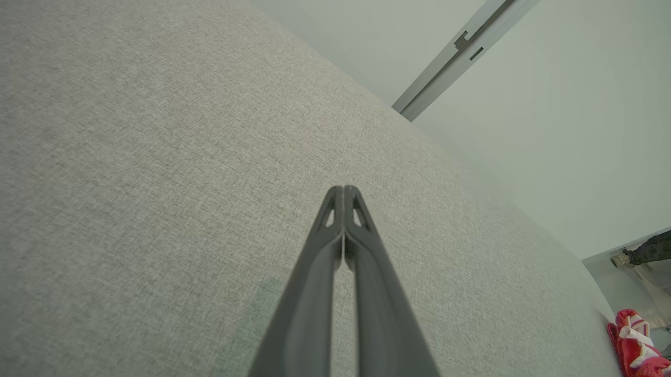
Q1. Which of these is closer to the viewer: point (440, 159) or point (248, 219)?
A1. point (248, 219)

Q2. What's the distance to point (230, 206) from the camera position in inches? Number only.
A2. 6.4

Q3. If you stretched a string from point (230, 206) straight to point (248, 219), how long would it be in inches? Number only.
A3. 0.6

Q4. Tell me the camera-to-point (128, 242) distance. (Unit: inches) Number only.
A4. 4.9

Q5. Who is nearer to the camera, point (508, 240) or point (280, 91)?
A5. point (280, 91)

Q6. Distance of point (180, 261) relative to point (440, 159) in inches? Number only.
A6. 13.8

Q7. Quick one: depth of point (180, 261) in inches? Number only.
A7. 5.2

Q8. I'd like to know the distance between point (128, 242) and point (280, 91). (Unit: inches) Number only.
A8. 7.2

